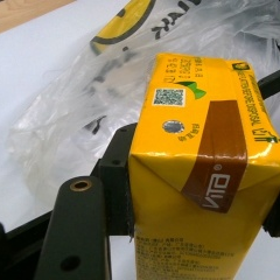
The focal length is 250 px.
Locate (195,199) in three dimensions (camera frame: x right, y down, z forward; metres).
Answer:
(0.017, 0.018, 0.076)

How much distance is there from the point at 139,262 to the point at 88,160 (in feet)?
0.54

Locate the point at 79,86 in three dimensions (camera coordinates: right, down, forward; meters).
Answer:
(-0.058, -0.052, 0.256)

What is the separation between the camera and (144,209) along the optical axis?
3.22 inches

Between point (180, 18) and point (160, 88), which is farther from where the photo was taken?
point (180, 18)

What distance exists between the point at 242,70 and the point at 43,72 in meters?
0.26

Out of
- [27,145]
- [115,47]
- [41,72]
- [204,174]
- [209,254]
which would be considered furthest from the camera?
[41,72]

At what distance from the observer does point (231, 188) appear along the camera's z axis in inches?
2.80

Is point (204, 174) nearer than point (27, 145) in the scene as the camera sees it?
Yes

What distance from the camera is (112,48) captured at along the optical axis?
26.7 cm

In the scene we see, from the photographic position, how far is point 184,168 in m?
0.07

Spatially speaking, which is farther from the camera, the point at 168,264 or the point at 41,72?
the point at 41,72

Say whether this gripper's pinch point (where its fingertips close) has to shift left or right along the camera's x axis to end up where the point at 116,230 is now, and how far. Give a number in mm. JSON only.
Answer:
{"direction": "left", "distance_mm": 29}

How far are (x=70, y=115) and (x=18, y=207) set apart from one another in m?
0.09

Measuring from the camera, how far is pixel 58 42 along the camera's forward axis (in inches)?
13.36

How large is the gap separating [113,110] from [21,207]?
5.29 inches

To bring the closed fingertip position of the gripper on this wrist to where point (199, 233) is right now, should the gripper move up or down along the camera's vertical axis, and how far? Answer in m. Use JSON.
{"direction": "down", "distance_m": 0.030}

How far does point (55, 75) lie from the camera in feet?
1.01

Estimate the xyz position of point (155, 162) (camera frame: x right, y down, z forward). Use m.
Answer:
(0.005, 0.006, 0.070)

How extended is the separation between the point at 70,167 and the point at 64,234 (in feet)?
0.66

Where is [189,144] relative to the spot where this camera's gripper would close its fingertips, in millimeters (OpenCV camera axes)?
(-7, -1, -39)

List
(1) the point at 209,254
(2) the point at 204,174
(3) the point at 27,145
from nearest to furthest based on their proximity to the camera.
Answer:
(2) the point at 204,174 < (1) the point at 209,254 < (3) the point at 27,145

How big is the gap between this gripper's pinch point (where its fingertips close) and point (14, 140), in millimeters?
168

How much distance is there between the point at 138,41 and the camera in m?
0.27

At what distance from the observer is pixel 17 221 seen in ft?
0.72

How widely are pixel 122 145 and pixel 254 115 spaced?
0.05 metres

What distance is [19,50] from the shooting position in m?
0.32
